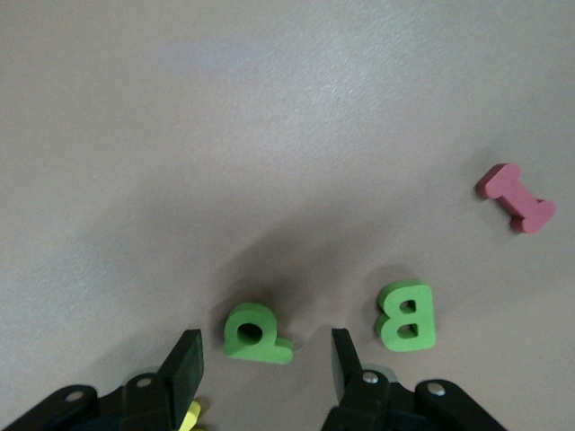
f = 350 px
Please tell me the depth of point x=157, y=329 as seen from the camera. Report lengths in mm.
163

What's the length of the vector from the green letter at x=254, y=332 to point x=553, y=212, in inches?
5.6

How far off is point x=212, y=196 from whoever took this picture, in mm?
154

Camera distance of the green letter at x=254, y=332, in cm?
16.3

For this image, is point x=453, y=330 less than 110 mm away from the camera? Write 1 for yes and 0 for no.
0

